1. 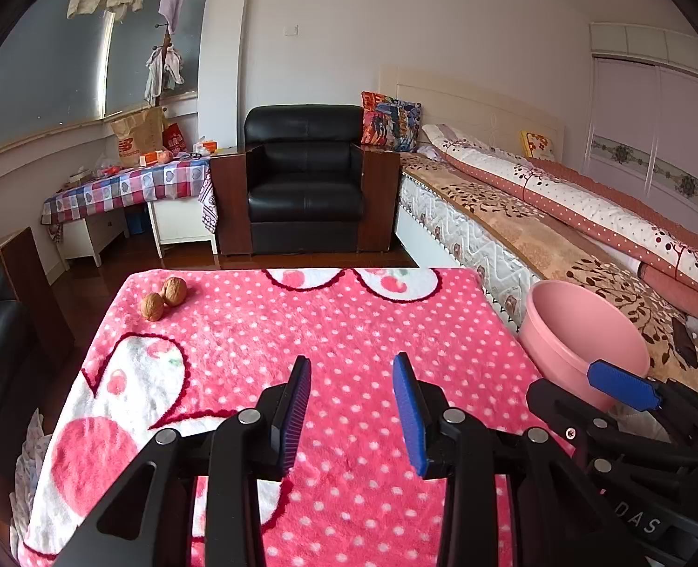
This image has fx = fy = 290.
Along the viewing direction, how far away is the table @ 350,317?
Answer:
~33.0 centimeters.
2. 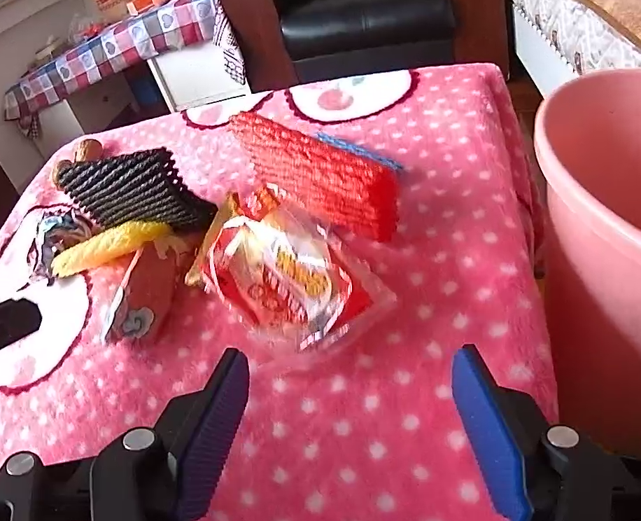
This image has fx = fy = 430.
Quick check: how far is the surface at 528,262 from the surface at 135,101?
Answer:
~237.0 centimeters.
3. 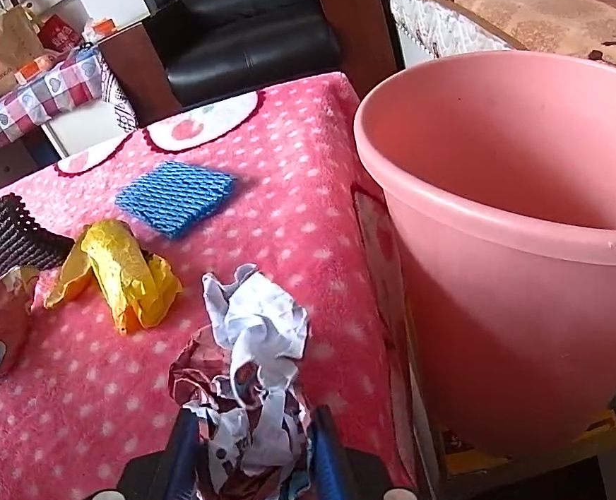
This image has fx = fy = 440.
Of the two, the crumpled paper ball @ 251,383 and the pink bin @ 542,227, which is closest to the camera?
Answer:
The crumpled paper ball.
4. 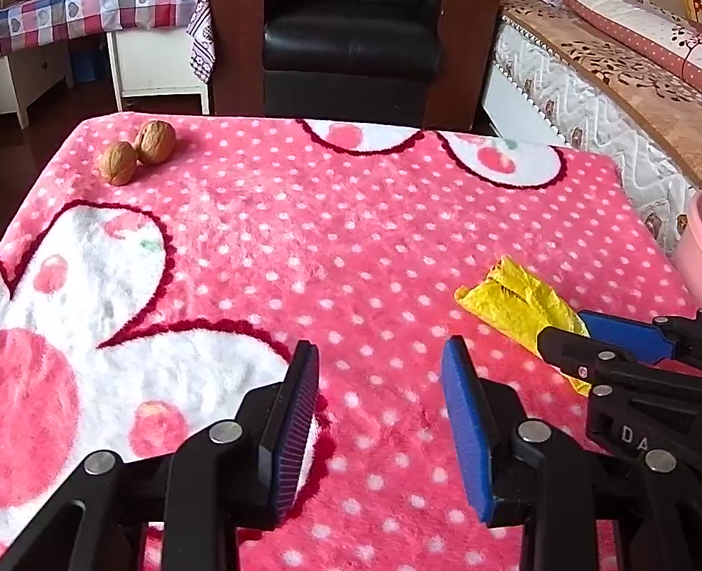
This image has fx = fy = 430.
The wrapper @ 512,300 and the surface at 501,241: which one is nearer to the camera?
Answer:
The wrapper @ 512,300.
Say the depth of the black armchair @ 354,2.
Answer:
~138.5 centimeters.
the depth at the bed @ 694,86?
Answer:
~64.8 centimeters.
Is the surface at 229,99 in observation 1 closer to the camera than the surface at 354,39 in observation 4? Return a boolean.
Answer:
False
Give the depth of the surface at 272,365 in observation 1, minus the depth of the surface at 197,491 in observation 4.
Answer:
19.6 centimeters.
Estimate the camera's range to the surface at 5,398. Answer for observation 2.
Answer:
~22.6 centimeters.
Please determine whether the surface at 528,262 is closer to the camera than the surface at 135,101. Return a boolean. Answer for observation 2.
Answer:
True
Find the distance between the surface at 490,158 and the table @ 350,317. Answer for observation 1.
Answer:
~110.4 centimeters.
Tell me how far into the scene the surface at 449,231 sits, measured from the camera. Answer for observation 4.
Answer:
~29.1 centimeters.
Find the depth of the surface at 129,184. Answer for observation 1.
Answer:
~110.5 centimeters.
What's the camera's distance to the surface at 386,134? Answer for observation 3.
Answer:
~25.0 centimeters.
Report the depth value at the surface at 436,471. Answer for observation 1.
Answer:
~6.4 centimeters.
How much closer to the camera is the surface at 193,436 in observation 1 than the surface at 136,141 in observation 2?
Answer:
36.3 centimeters.
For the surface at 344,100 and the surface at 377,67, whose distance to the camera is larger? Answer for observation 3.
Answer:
The surface at 377,67.
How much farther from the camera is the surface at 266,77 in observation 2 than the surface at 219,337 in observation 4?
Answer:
120.0 centimeters.
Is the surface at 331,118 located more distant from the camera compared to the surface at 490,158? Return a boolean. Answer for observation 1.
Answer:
True
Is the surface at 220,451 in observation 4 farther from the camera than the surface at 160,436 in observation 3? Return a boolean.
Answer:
False
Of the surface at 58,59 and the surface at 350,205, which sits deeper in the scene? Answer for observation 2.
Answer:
The surface at 58,59.
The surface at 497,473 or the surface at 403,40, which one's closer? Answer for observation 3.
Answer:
The surface at 497,473.
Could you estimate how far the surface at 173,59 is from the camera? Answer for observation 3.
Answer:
~133.9 centimeters.
